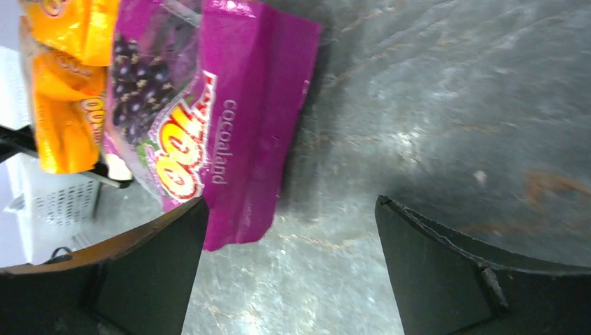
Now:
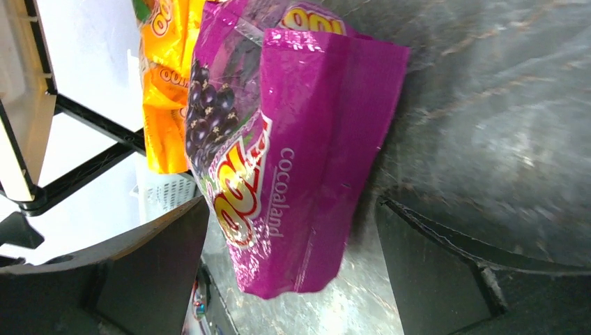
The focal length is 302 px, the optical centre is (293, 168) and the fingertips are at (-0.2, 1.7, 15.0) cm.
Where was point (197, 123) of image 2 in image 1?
[129, 96]
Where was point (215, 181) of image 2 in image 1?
[156, 141]
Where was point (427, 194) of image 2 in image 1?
[340, 140]
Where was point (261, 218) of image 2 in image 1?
[207, 167]
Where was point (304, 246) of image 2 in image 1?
[243, 196]
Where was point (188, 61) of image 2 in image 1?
[93, 45]
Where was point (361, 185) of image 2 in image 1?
[288, 137]
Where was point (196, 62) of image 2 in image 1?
[120, 37]
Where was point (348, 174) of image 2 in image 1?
[278, 127]
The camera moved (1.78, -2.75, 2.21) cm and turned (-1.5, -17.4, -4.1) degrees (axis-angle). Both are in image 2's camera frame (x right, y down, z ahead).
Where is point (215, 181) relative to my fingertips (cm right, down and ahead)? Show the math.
Match in image 1: (156, 141)
Lens distortion: small
Without the rotation = (156, 141) rotated by (1.5, 17.4, 4.1) degrees = (258, 130)
Shift in y = 130 - 181 = -51 px
Pixels from centre = 130 - 168 = -38 px
Depth = (focal length * move down - pixels from centre * move ahead) / shift = (302 * (-2.75) - (-38) * 2.21) / (-51) = (-830.5 - (-83.98)) / (-51) = -746.52 / (-51) = 14.6 cm
Right of the camera = (x - centre x) * depth / focal length = (215 - 293) * 14.6 / 302 = -3.8 cm
Down from the camera = (y - centre y) * depth / focal length = (181 - 168) * 14.6 / 302 = 0.6 cm
From the fingertips = (right, down, depth) - fingertips = (-3.8, 0.6, 14.6) - (-0.2, 1.7, 15.0) = (-3.6, -1.1, -0.4) cm
Between the fingers? maybe
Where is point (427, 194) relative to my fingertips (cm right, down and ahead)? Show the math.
Match in image 1: (340, 140)
Lens distortion: small
Without the rotation = (340, 140) rotated by (1.5, 17.4, 4.1) degrees = (445, 136)
Shift in y = 136 - 194 = -58 px
Pixels from centre = 136 - 168 = -32 px
Depth = (focal length * move down - pixels from centre * move ahead) / shift = (302 * (-2.75) - (-32) * 2.21) / (-58) = (-830.5 - (-70.72)) / (-58) = -759.78 / (-58) = 13.1 cm
Right of the camera = (x - centre x) * depth / focal length = (427 - 293) * 13.1 / 302 = 5.8 cm
Down from the camera = (y - centre y) * depth / focal length = (194 - 168) * 13.1 / 302 = 1.1 cm
From the fingertips = (right, down, depth) - fingertips = (5.8, 1.1, 13.1) - (-0.2, 1.7, 15.0) = (6.0, -0.6, -1.9) cm
Between the fingers? no
